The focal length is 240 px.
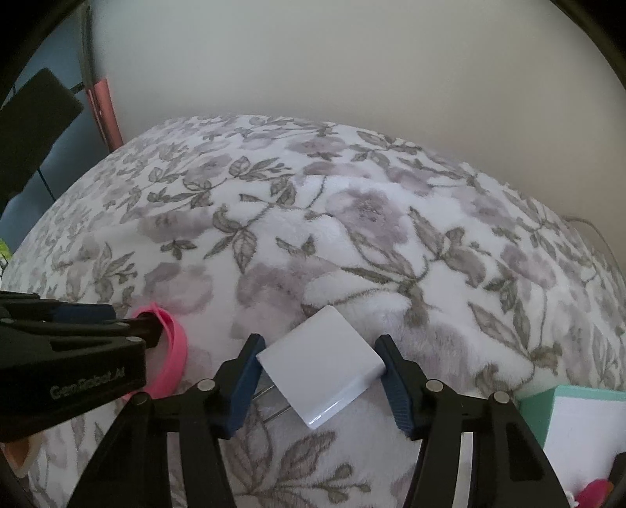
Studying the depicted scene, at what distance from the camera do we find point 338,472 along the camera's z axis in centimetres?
8.5

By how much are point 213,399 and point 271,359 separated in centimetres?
3.2

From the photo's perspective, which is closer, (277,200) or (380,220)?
(380,220)

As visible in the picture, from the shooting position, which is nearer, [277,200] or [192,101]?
[277,200]

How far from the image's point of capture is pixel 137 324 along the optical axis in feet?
0.344

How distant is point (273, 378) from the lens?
0.091 meters

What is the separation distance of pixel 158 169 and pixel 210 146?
0.087 metres

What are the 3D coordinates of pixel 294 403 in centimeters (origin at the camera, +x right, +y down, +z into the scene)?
(-0.9, 5.0, 8.5)

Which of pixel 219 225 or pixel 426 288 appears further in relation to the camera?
pixel 219 225

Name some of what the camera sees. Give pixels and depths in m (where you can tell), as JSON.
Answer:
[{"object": "white charger block", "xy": [321, 361], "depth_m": 0.094}, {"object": "teal box", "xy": [578, 421]}, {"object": "flowered blanket", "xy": [352, 234], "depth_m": 0.165}]

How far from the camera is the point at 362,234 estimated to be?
0.167 meters

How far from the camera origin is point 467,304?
134mm

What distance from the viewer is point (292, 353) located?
0.314 feet

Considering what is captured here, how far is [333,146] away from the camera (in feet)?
0.873

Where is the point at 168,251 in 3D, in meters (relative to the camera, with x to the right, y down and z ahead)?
(-0.122, -0.020, 0.170)

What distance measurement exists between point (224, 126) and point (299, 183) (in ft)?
0.926

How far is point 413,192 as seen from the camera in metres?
0.202

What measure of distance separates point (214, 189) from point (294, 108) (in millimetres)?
261
